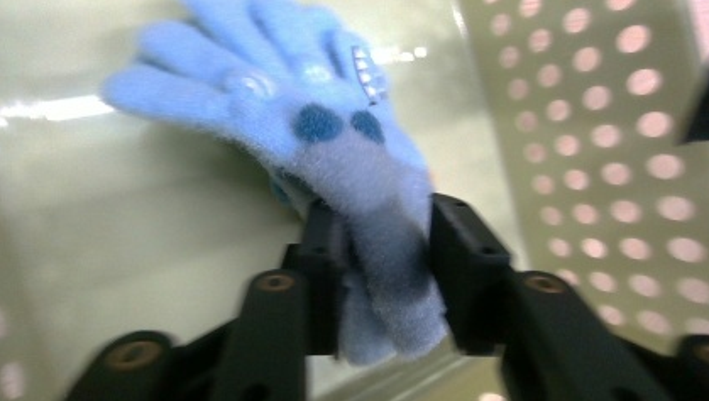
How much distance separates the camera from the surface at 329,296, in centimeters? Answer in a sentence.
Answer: It's roughly 7.2 centimetres from the lens.
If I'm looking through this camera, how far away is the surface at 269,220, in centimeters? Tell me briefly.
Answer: 14.1 centimetres, roughly.
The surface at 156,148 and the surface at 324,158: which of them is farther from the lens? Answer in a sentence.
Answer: It's the surface at 156,148.
